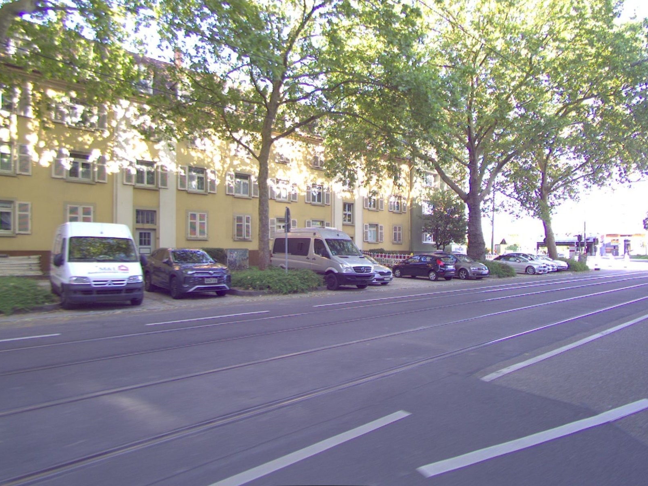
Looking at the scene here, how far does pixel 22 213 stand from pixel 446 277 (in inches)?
887

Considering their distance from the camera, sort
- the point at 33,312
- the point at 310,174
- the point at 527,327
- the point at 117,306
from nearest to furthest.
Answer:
1. the point at 527,327
2. the point at 33,312
3. the point at 117,306
4. the point at 310,174

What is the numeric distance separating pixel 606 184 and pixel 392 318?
1688 inches

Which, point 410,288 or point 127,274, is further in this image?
point 410,288

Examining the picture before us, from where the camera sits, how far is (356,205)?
3590 centimetres

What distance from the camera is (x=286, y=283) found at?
14.9m

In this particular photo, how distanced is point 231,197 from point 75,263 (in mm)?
18106

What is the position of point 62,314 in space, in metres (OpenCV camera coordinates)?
(-6.26, 1.64, 9.57)

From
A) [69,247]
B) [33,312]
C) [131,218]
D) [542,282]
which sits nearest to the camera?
[33,312]

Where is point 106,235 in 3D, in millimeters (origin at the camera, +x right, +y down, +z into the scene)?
(-6517, -228, 11988)

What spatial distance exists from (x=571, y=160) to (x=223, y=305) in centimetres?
3549

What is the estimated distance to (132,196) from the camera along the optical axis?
23.9m

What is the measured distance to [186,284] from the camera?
12756 millimetres

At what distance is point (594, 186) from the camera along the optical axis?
3961cm

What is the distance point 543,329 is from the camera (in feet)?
24.3

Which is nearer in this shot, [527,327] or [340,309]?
[527,327]

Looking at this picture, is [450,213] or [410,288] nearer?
[410,288]

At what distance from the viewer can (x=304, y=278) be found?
15708 millimetres

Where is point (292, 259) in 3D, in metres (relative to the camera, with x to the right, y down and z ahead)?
(-1.47, 0.75, 18.59)

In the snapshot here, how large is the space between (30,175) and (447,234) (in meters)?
32.6

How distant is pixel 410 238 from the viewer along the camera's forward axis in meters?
40.7

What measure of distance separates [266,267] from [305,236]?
11.1 feet

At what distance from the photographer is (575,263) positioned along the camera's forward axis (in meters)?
34.5
